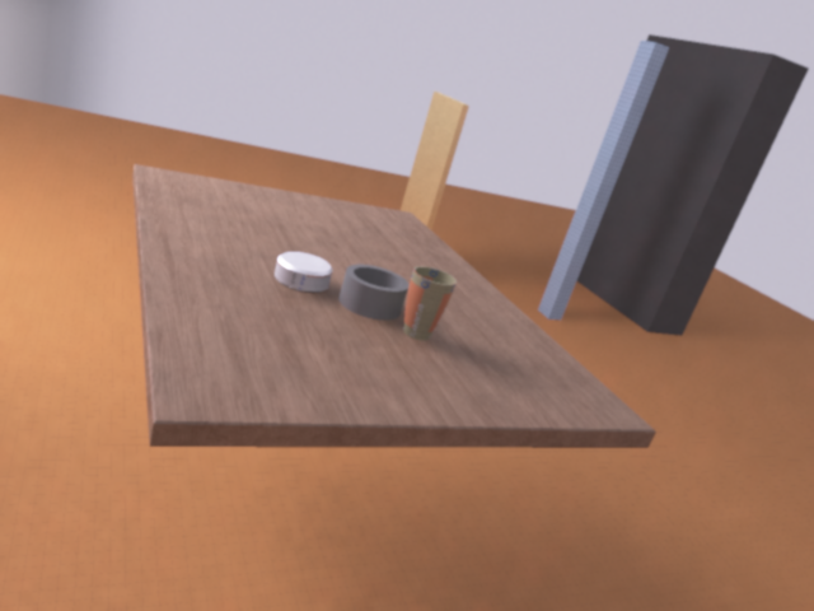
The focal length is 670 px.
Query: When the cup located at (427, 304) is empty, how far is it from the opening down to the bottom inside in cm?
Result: 8.6
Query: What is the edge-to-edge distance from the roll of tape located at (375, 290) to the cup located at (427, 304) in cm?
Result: 1.9
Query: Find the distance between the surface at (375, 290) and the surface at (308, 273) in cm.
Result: 10.7
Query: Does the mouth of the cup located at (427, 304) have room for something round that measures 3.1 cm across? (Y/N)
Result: Y
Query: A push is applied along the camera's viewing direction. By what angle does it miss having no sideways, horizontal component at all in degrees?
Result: 69
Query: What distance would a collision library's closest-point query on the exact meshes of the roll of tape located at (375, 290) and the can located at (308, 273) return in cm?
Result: 2.2
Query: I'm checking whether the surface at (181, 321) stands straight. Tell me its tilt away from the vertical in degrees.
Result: 90
